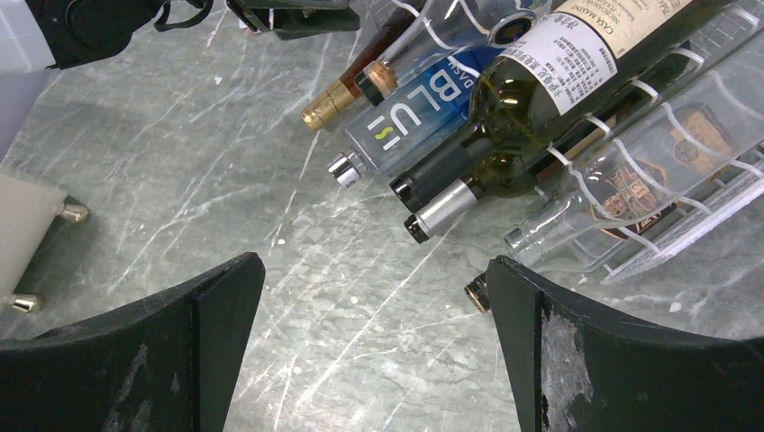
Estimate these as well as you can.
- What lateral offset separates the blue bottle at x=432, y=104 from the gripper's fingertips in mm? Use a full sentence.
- In the left-right direction, the blue bottle at x=432, y=104 is displaced from the claw by 47 mm right.
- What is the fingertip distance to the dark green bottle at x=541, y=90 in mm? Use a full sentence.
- Measured from the fingertips, the dark green bottle at x=541, y=90 is 173 mm away.
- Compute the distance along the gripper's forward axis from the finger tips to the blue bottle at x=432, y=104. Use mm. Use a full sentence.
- The along-axis distance from the fingertips to the blue bottle at x=432, y=104 works out to 238 mm.
